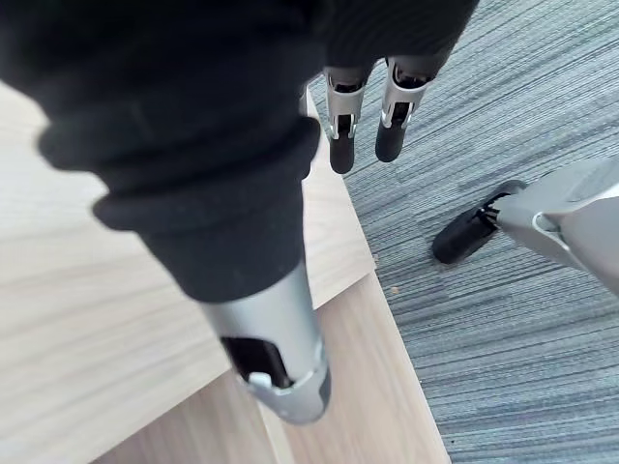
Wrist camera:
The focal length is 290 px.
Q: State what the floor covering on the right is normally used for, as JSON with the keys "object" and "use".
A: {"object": "carpet", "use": "covering a floor"}
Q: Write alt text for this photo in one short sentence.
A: Black and silver robotic fingers hang over a pale wooden surface and a grey carpet.
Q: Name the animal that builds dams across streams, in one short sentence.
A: Beavers build dams across streams.
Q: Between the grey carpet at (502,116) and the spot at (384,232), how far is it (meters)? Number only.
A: 0.294
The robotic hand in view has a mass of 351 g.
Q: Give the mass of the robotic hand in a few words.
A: 351 g
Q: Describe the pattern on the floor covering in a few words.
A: Thin, streaky grey lines
